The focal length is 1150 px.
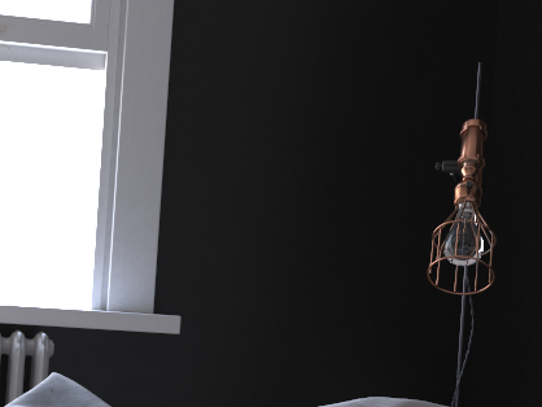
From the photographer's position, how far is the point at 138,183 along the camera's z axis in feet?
14.4

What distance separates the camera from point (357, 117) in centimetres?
482

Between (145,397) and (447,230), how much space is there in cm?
143

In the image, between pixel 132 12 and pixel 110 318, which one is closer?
pixel 110 318

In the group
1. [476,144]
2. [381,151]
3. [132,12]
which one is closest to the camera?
[476,144]

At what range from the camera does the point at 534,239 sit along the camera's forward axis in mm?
4536

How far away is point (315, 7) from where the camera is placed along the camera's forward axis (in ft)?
15.7

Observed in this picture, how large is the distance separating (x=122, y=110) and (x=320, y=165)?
34.2 inches

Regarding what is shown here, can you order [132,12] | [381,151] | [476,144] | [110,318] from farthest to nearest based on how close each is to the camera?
[381,151] > [132,12] > [110,318] > [476,144]

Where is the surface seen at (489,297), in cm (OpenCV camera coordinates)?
(88, 39, 482)

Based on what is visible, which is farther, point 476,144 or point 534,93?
point 534,93

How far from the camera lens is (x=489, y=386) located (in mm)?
4738

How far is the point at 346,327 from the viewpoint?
15.6 ft

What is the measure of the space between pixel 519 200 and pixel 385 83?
0.71 metres

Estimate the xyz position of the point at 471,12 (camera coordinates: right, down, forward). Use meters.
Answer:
(0.81, -0.78, 5.00)

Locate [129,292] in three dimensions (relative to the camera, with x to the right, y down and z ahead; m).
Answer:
(-0.54, 0.34, 4.35)

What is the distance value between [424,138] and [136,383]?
156 cm

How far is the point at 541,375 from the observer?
4.37 meters

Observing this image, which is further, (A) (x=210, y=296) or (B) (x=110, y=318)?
(A) (x=210, y=296)

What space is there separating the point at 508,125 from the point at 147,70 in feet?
4.86

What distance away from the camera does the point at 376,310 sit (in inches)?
188

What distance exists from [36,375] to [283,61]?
164 centimetres

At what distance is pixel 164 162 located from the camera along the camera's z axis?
4576 millimetres
